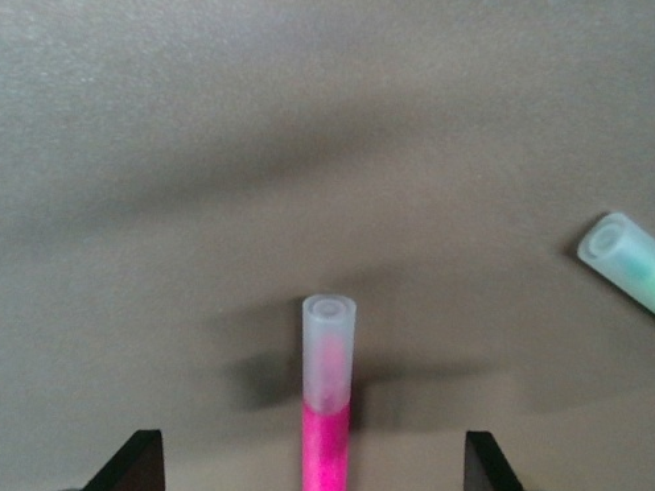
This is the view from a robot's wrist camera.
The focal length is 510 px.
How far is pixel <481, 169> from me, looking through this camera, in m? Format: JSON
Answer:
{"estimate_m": 0.134}
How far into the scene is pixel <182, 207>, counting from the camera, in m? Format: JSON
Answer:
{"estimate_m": 0.146}
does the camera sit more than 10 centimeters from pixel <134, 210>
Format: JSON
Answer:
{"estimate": true}
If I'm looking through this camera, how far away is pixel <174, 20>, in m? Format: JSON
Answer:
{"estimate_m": 0.125}
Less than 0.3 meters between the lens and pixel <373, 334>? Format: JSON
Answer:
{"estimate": true}
